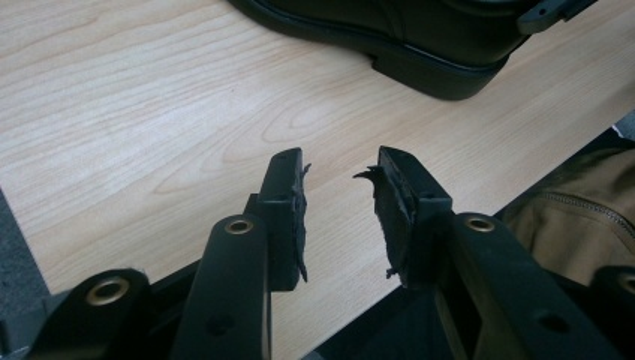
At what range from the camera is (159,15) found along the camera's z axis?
0.757 ft

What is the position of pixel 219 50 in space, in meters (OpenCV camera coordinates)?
(-0.071, -0.093, 0.233)

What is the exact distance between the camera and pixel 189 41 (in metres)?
0.230

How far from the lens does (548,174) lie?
299mm

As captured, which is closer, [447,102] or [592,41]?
[447,102]

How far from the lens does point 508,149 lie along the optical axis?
259mm

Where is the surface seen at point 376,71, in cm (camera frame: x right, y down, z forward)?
(4.6, -8.5, 25.3)

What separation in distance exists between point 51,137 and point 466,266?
0.238 meters

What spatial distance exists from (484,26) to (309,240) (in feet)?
0.562

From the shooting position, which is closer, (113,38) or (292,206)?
(292,206)

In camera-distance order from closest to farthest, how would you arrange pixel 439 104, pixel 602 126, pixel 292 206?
1. pixel 292 206
2. pixel 439 104
3. pixel 602 126

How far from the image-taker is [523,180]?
0.254 metres

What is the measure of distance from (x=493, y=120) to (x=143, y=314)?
278 mm

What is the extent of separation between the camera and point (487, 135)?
0.847 ft

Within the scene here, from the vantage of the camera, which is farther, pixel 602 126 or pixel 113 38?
pixel 602 126

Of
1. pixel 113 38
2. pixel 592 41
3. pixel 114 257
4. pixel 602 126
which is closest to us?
pixel 114 257

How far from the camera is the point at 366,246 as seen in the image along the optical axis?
21.8 cm

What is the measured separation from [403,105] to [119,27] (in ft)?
0.692

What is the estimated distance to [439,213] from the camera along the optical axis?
80mm

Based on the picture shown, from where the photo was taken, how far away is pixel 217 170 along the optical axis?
8.34 inches

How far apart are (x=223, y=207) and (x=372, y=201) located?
0.099 metres

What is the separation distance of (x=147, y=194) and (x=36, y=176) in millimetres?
63

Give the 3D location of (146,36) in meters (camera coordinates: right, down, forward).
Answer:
(-0.120, -0.100, 0.225)
